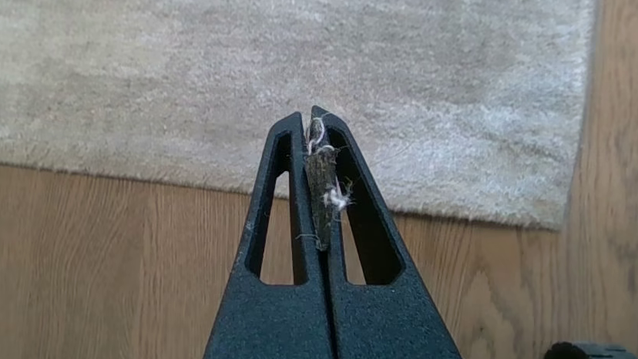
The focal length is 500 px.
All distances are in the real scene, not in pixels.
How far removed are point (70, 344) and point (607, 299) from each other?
2.097ft

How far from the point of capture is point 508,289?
24.39 inches

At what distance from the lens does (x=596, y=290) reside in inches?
24.67

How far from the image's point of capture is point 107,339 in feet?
1.923

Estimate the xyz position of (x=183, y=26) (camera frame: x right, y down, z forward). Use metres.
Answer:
(-0.160, -0.181, 0.572)

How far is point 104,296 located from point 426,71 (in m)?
0.467

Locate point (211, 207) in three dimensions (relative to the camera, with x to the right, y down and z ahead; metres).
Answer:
(-0.129, 0.033, 0.590)

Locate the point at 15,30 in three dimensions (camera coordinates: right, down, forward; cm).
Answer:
(-36.5, -17.9, 55.7)

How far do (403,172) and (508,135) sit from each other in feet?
0.422

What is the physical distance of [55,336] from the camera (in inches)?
22.93

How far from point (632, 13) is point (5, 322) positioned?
83.9 centimetres

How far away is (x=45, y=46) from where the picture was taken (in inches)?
22.08

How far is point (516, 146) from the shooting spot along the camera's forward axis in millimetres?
597

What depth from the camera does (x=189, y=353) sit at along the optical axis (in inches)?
23.33

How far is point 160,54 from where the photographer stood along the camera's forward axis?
57.1 cm

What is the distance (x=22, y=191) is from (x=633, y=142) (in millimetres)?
731

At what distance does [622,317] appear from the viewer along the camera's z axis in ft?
2.064

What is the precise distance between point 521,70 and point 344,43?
20.7 centimetres
